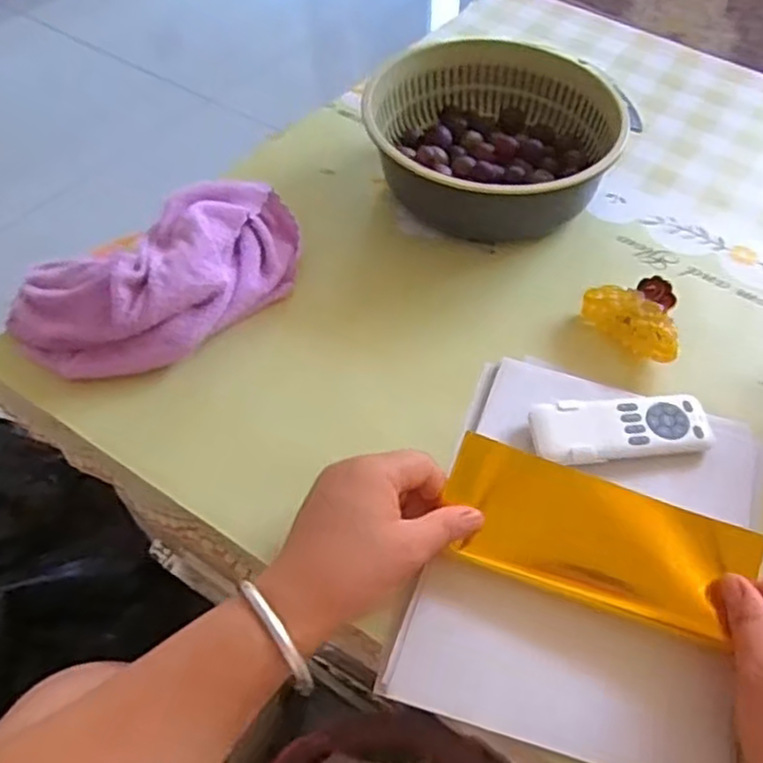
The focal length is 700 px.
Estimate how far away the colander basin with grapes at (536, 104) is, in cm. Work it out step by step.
Edges: (363, 125), (631, 125)
Actual size ≈ 24.6 cm
Size in pixels = 631 − 363 = 268 px
Depth = focal length × actual size ÷ size in pixels = 700 × 24.6 ÷ 268 = 64.3 cm
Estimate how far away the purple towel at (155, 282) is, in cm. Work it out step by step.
Edges: (27, 354), (292, 213)
Actual size ≈ 21.9 cm
Size in pixels = √((292 − 27)² + (354 − 213)²) = 300 px
Depth = focal length × actual size ÷ size in pixels = 700 × 21.9 ÷ 300 = 51.1 cm
